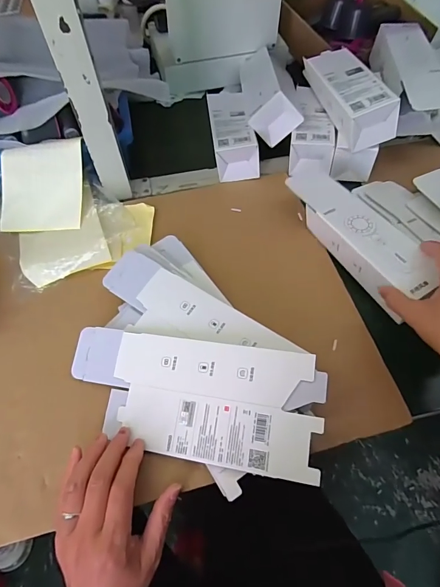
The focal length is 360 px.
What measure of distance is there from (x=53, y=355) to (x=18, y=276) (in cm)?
13.2

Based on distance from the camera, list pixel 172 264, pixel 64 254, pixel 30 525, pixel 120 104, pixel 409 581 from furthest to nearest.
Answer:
pixel 409 581, pixel 120 104, pixel 64 254, pixel 172 264, pixel 30 525

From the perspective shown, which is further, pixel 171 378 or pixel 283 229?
pixel 283 229

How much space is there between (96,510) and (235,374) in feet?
0.573

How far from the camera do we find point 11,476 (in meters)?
0.373

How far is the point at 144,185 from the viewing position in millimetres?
594

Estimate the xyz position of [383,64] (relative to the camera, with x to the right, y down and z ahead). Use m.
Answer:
(0.276, -0.388, 0.615)

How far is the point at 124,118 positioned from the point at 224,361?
1.399 ft

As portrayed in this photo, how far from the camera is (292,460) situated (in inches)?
13.51

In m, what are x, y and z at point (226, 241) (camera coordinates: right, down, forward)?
(0.009, -0.074, 0.519)

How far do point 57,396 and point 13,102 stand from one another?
43.8cm

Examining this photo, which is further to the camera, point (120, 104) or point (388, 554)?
point (388, 554)

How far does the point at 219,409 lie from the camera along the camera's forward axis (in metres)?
0.371

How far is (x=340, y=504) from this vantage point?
1.001 meters

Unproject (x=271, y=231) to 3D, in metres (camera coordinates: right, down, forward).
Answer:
(0.076, -0.090, 0.529)

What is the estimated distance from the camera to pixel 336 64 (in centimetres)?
54.6

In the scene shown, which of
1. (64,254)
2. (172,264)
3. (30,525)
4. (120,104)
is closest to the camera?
(30,525)

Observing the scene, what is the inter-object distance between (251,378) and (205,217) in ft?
0.889

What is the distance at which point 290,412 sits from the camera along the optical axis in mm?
357

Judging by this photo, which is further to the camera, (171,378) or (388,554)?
(388,554)

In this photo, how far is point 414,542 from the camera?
0.954 m

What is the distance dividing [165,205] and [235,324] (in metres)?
0.240

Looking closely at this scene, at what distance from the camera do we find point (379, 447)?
1069mm
